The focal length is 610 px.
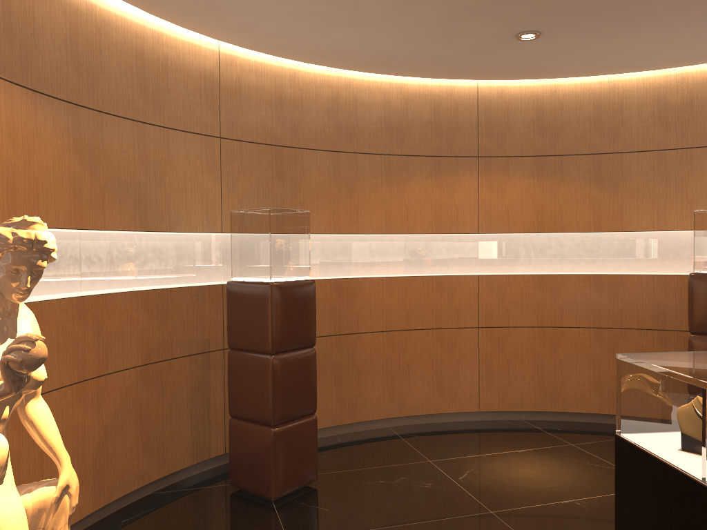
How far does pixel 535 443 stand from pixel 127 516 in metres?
3.36

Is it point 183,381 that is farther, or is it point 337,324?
point 337,324

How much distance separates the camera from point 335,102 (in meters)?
5.52

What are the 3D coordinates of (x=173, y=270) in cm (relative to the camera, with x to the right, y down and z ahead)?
(-131, 4, 444)

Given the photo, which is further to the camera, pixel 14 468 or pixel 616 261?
pixel 616 261

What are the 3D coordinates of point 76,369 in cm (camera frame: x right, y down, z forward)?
(-165, 62, 365)

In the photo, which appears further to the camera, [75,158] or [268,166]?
[268,166]

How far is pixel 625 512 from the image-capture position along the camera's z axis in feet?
9.06

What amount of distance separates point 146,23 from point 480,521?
3968mm

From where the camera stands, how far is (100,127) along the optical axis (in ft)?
12.6

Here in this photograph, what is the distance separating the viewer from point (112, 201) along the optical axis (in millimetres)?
3948

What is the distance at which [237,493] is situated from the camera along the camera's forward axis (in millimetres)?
4316

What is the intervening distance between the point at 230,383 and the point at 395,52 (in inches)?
114

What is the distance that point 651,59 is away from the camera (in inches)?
206

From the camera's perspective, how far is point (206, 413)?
471 cm

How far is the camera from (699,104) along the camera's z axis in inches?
216

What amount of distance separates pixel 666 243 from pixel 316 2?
152 inches

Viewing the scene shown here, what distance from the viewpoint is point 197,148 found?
462 cm

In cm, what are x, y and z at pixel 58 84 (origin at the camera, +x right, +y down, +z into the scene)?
(-170, -104, 352)

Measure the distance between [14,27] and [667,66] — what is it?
512 cm

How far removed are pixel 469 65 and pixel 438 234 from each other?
1.57 meters

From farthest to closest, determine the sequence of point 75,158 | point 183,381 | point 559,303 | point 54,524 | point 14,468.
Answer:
point 559,303, point 183,381, point 75,158, point 14,468, point 54,524

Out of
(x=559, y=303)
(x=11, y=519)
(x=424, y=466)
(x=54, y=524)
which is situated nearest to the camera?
(x=11, y=519)
